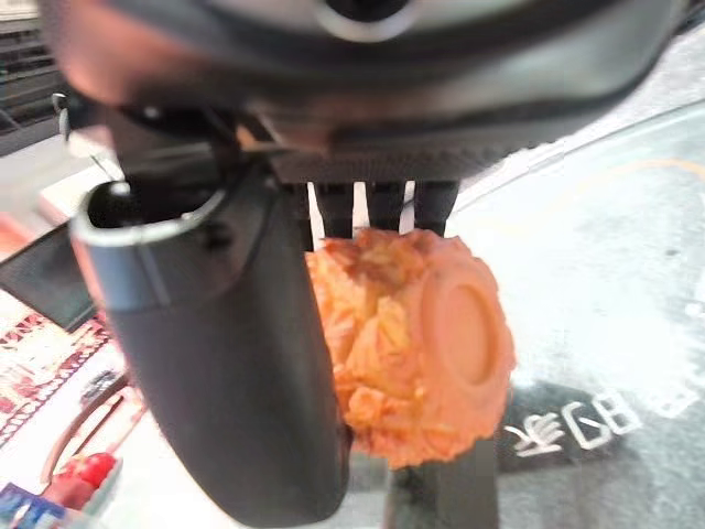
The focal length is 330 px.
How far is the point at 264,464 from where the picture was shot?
0.066m

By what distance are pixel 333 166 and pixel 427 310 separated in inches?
2.03

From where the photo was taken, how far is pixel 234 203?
1.91 inches

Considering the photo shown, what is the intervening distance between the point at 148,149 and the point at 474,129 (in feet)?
0.161

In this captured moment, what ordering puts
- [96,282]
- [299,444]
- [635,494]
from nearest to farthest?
[96,282], [299,444], [635,494]

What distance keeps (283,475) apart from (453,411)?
0.058 meters

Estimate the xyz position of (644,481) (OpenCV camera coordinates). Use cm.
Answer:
(8.3, 5.9, 9.3)

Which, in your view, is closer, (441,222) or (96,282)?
(96,282)

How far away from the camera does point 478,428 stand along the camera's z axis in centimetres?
10.8

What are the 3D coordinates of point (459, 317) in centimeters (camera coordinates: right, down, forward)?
(3.4, 1.4, 10.5)

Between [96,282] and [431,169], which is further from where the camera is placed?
[431,169]

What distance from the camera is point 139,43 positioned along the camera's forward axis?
1.57 inches

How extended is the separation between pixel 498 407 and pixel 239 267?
102mm

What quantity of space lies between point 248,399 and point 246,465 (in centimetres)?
1.7

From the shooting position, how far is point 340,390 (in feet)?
0.308

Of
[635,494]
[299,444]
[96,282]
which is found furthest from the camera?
[635,494]

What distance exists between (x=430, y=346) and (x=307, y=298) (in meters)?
0.047

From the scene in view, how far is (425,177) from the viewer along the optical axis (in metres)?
0.075

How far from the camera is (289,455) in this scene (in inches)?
2.67

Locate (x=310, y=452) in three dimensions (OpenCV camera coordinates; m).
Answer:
(-0.009, 0.038, 0.071)

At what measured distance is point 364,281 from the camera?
0.102m

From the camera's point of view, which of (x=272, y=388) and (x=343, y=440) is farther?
(x=343, y=440)

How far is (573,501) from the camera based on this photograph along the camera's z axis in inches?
4.01
